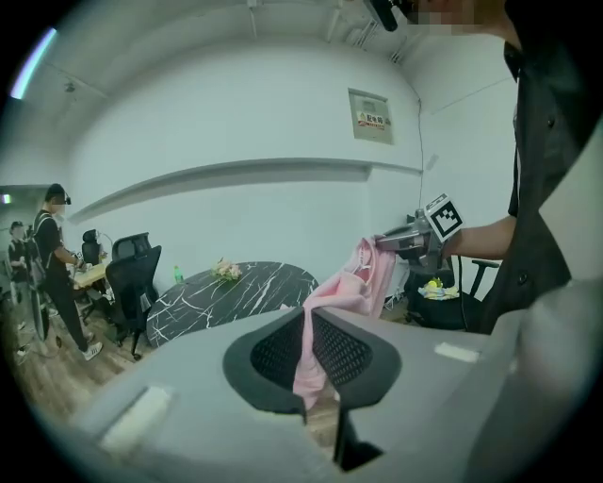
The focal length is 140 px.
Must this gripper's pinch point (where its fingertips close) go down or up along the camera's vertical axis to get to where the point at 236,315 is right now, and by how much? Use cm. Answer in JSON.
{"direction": "down", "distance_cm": 23.3}

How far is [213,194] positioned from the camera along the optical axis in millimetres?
1117

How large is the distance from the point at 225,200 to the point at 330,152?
0.975m

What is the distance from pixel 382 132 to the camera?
1.063 m

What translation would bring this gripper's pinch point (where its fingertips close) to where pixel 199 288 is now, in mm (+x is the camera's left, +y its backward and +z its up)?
(552, -509, -214)

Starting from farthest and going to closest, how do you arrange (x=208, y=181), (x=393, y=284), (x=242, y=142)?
1. (x=393, y=284)
2. (x=208, y=181)
3. (x=242, y=142)

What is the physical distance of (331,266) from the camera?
138.2cm

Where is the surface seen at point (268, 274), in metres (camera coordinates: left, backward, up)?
(0.204, -0.799, -0.217)

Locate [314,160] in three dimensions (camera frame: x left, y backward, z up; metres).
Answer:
(-0.084, -1.106, 0.634)

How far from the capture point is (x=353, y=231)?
1347 mm

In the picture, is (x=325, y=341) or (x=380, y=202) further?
(x=380, y=202)

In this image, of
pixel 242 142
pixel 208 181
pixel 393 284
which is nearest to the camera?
pixel 242 142

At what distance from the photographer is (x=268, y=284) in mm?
679

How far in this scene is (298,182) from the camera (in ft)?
3.935

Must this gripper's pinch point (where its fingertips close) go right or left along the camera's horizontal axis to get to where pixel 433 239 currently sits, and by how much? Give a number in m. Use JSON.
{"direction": "right", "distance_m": 0.246}

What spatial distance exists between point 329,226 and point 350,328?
125.9 cm

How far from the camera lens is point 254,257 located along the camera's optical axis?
4.146 ft

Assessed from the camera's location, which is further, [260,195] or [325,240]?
[325,240]

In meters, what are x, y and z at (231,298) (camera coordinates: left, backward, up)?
(0.317, -0.553, -0.270)

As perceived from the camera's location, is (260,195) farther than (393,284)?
No

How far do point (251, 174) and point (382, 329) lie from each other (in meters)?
1.321

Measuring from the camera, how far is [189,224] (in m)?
1.128

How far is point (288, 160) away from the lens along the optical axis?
42.31 inches

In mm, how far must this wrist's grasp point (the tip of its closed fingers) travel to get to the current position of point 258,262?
942

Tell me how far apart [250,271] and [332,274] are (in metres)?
0.851

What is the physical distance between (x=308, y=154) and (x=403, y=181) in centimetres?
98.2

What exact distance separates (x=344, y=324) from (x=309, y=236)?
4.004ft
